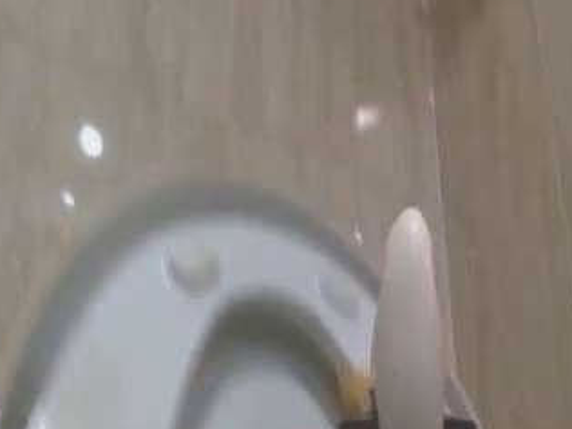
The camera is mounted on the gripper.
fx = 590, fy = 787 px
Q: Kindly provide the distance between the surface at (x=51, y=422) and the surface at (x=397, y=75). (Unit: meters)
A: 0.808
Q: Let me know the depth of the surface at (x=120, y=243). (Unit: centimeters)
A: 46.1
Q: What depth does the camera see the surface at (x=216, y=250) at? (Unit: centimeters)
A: 49.3
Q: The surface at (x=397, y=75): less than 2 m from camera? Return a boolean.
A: true
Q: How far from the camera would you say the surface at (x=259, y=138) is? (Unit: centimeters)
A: 84.2
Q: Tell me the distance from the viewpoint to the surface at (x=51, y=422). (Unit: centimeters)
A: 36.4
